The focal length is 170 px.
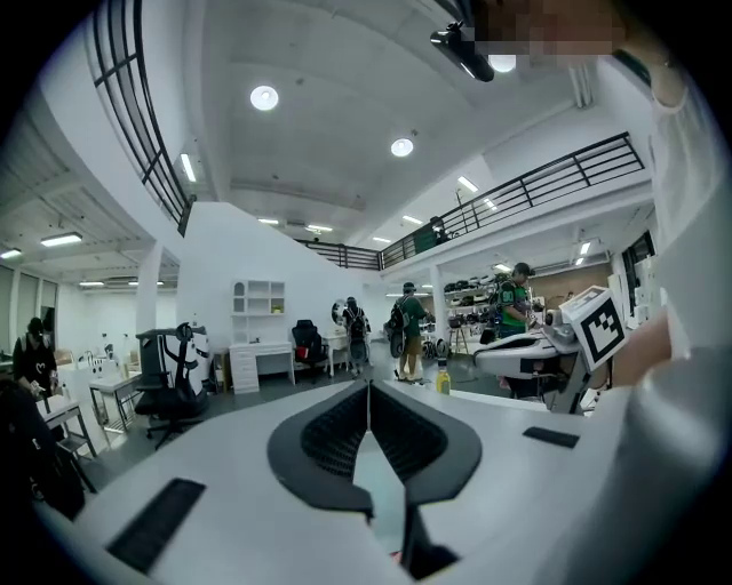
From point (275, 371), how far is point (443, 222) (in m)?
5.701

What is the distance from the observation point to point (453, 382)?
233.5 centimetres

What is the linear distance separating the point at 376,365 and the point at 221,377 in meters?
3.057

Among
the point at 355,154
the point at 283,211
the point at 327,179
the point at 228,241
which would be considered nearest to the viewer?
the point at 228,241

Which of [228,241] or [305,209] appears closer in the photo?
[228,241]

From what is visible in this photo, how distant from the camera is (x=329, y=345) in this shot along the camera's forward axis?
3.194 metres

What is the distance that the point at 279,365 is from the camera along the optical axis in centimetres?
306.3

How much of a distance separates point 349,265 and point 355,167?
3.384m

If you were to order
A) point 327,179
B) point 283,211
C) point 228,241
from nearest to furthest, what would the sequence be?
point 228,241 < point 327,179 < point 283,211

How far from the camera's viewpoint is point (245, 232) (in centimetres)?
296.2

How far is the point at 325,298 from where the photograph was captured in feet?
12.393

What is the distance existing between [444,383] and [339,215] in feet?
26.981

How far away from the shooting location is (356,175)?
5350 millimetres

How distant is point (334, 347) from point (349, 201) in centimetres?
608.0

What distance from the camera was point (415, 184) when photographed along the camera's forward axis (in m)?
4.945

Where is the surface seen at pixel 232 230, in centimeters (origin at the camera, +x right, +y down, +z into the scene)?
(-262.3, -125.2, 282.6)

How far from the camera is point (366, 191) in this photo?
6164 millimetres

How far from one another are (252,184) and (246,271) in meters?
4.721

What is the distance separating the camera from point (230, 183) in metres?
4.735

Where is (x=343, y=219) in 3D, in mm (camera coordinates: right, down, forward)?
(-1022, -3573, 7989)

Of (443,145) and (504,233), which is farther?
(443,145)

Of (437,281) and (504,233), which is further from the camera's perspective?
(437,281)

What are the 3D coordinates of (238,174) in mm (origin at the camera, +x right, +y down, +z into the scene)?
(-4422, -4177, 4515)
